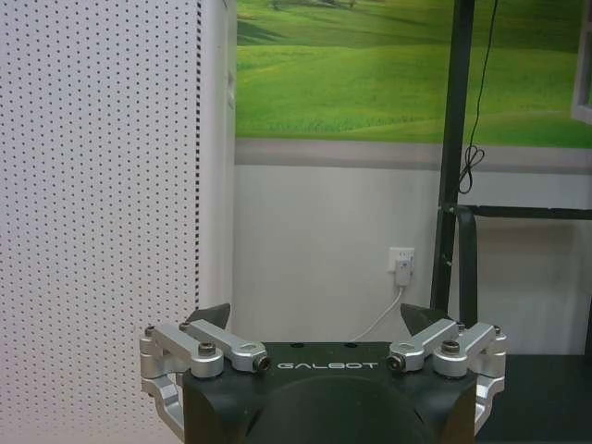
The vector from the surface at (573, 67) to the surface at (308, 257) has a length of 101.6 cm.
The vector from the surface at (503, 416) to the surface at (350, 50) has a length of 108.6 cm.
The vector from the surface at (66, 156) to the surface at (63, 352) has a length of 36.5 cm.
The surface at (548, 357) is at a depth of 118.3 cm.
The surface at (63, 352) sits 68.0 cm from the camera.
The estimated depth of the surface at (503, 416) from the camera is 87.7 cm.
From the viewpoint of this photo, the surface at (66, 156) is 63.7 cm away.
